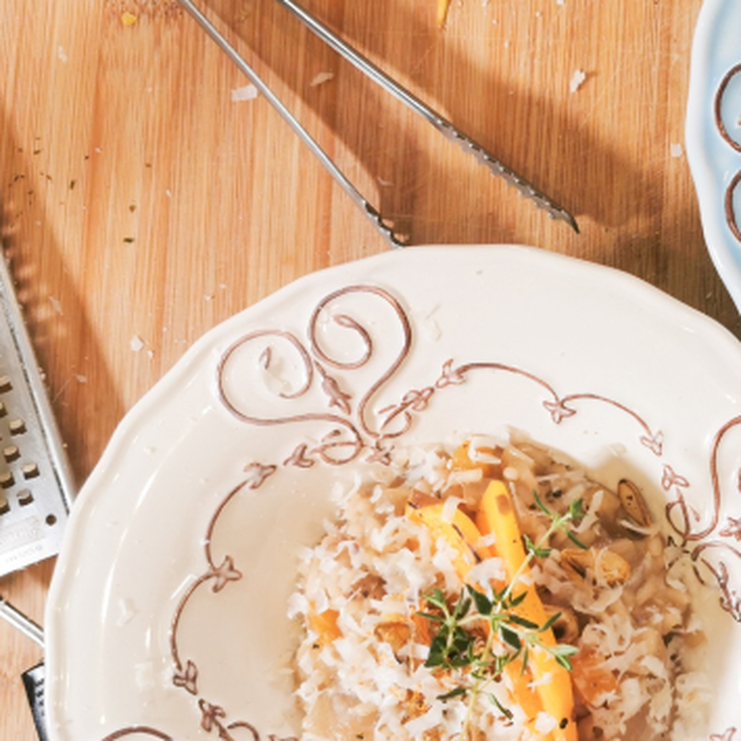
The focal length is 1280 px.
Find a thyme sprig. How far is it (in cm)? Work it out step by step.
Pixel: (487, 637)
Opposite edges: (426, 666), (560, 614)
Span in the image = √((560 - 426)² + (666 - 614)²) = 144 px
Physical span ≈ 3.9 cm
Distance = focal length × physical span / span in the image = 1280 × 3.9 / 144 = 34.7 cm
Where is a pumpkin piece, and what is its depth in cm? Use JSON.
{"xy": [541, 666], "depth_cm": 34.4}
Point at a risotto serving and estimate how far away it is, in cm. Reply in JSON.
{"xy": [491, 652], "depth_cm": 34.9}
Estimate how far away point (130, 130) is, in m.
0.423
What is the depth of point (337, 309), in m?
0.358
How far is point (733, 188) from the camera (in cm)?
32.8
